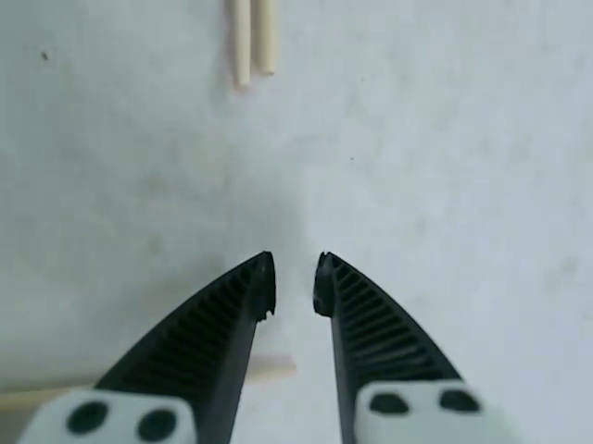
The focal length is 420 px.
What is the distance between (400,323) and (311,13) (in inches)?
4.56

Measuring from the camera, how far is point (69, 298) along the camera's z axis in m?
0.152

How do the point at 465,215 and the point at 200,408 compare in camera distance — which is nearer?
the point at 200,408

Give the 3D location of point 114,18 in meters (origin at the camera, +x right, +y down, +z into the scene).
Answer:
(-0.064, -0.069, 0.142)

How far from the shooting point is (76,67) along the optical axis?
0.141 metres

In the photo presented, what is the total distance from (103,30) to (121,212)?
0.062 meters

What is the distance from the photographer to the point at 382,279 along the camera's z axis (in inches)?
7.33

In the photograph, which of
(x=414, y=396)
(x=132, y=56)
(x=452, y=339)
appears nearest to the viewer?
(x=414, y=396)

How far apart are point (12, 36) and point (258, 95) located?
0.081m

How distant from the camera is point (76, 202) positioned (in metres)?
0.147

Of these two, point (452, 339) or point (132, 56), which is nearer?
point (132, 56)

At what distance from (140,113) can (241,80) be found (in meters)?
0.037

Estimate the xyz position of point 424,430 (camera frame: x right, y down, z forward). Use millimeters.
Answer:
(21, 36, 72)

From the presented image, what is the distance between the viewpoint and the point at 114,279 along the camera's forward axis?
0.154 meters

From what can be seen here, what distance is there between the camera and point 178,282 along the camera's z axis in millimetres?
160

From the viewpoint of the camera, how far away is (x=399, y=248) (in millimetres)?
186

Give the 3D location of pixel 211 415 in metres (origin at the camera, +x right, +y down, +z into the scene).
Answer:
(-0.019, 0.039, 0.084)

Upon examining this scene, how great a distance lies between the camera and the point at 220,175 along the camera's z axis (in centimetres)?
15.8

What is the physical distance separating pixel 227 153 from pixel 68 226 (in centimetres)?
6.1

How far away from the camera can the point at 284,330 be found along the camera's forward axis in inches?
7.06

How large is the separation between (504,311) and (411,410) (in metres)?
0.156

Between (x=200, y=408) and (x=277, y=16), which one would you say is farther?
(x=277, y=16)

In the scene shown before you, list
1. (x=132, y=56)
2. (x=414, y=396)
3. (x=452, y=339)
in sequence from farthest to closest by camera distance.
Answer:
(x=452, y=339) > (x=132, y=56) > (x=414, y=396)
